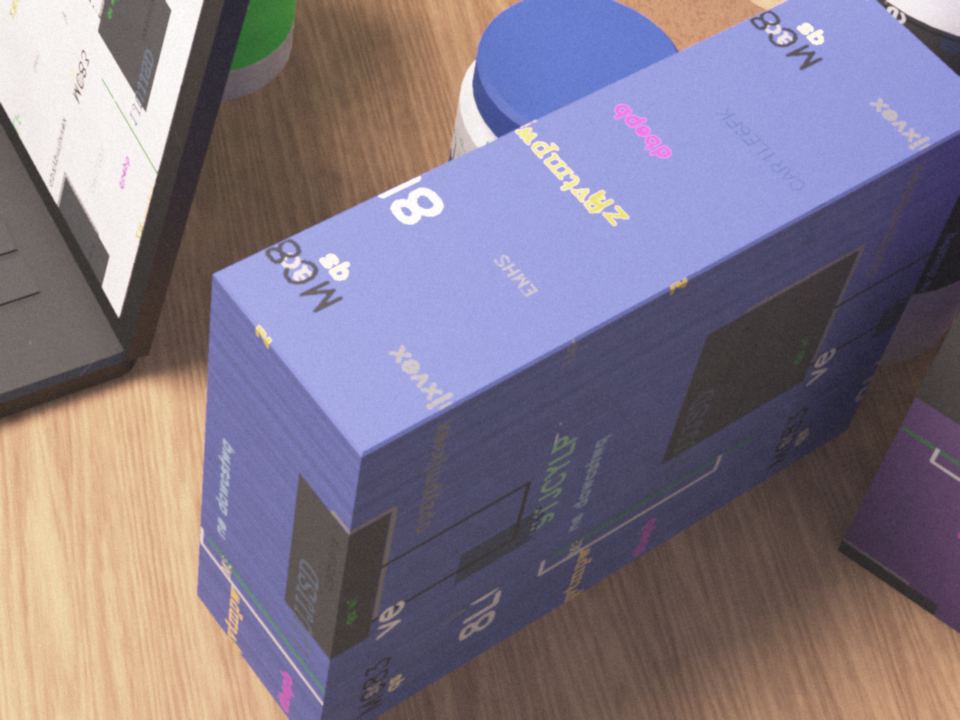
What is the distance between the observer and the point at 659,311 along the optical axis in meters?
0.536

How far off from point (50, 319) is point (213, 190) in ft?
0.279

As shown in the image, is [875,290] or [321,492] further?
[875,290]

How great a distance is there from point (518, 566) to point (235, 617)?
8.4 centimetres

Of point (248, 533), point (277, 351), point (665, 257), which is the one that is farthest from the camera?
point (248, 533)

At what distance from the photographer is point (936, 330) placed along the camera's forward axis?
0.724 m

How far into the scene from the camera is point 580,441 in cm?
56.6

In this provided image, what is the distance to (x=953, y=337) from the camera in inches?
23.04

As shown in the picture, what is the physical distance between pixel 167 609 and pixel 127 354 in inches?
3.41

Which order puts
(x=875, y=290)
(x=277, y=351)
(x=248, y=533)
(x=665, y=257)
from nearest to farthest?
1. (x=277, y=351)
2. (x=665, y=257)
3. (x=248, y=533)
4. (x=875, y=290)

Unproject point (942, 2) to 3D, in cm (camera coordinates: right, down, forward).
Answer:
(12.9, -10.0, 59.3)

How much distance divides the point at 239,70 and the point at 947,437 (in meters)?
0.286

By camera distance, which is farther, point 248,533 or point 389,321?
point 248,533

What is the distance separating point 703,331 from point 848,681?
147 millimetres

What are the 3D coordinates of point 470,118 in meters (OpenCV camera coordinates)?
(-0.003, -0.072, 0.638)

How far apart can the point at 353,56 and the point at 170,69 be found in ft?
0.604

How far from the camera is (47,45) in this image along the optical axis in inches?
26.50

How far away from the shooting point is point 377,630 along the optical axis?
57.2 cm

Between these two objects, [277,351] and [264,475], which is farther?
[264,475]

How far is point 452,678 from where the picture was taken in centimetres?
63.3

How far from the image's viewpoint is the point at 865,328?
0.644m

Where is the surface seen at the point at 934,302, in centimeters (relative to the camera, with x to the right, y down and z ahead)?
(15.0, -1.9, 70.3)

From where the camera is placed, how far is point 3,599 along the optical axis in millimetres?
629
